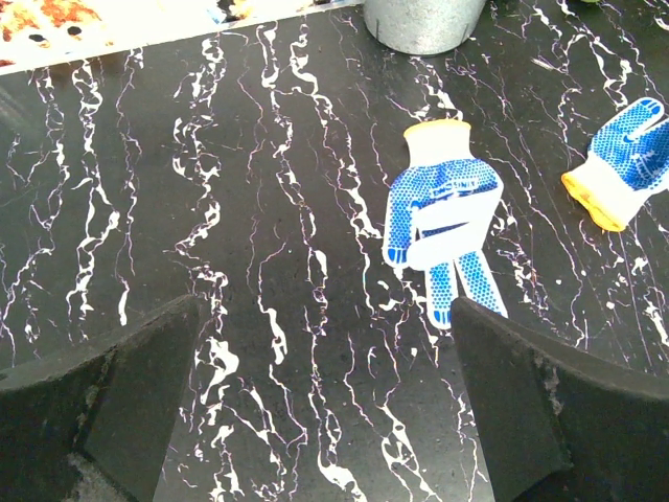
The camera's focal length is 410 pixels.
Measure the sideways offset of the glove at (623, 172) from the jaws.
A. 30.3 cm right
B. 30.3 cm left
A.
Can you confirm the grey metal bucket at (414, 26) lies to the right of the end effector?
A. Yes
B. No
A.
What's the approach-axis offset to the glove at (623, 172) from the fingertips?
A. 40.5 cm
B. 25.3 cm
B.
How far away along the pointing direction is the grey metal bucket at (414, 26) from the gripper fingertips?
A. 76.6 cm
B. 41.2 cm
B.
